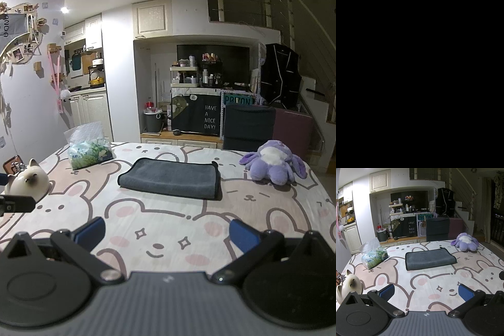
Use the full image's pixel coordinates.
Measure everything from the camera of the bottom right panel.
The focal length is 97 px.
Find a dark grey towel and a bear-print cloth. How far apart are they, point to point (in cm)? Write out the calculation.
Dark grey towel: pixel (430, 258), depth ≈ 60.4 cm
Bear-print cloth: pixel (439, 284), depth ≈ 44.6 cm
Difference in the image plane ≈ 13.4 cm
Depth difference = 60.4 − 44.6 = 15.8 cm
Distance = √(difference in the image plane² + depth difference²) = √(13.4² + 15.8²) = 20.7 cm
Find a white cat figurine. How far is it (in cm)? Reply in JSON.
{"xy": [348, 286], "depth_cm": 30.5}
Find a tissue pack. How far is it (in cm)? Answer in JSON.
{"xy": [374, 257], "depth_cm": 54.2}
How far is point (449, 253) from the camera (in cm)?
64.6
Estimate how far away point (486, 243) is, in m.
2.69
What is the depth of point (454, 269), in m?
0.53
